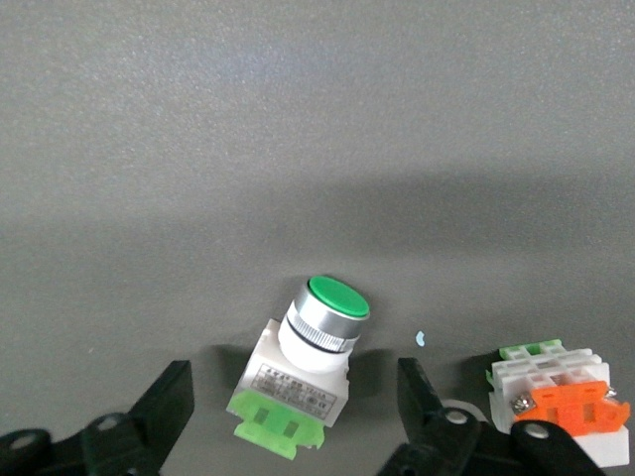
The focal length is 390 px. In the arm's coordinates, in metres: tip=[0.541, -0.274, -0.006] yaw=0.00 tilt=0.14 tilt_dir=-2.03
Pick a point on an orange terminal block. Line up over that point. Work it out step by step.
Orange terminal block: at (578, 407)
Spot straight below the gripper: (296, 387)
Offset right in the picture ≈ 0.100 m
Offset up in the picture ≈ 0.013 m, after correcting for the viewing angle (in raw pixels, the point is below the landing spot)
Picture right, in the arm's axes = (cos(yaw), sin(yaw)) = (cos(0.00), sin(0.00)) = (1.000, 0.000)
Picture up, in the arm's axes = (-sin(yaw), cos(yaw)) = (0.000, 1.000)
Move = offset right × picture right + offset up × picture up = 0.100 × (1.000, 0.000) + 0.013 × (0.000, 1.000) = (0.100, 0.013) m
Goal = tip + move = (0.541, -0.274) + (0.100, 0.013) = (0.641, -0.261) m
Length of the move = √(0.100² + 0.013²) = 0.101 m
Lined up before the move (within 0.02 m)? 0.101 ≥ 0.02, so no
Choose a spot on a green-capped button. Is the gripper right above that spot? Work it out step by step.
Green-capped button: at (331, 292)
Spot straight below the gripper: (296, 387)
Offset right in the picture ≈ 0.017 m
Offset up in the picture ≈ 0.050 m
Picture right, in the arm's axes = (cos(yaw), sin(yaw)) = (cos(0.00), sin(0.00)) = (1.000, 0.000)
Picture up, in the arm's axes = (-sin(yaw), cos(yaw)) = (0.000, 1.000)
Move = offset right × picture right + offset up × picture up = 0.017 × (1.000, 0.000) + 0.050 × (0.000, 1.000) = (0.017, 0.050) m
Goal = tip + move = (0.541, -0.274) + (0.017, 0.050) = (0.558, -0.224) m
Length of the move = √(0.017² + 0.050²) = 0.053 m
Lined up (within 0.02 m)? 0.053 ≥ 0.02, so no
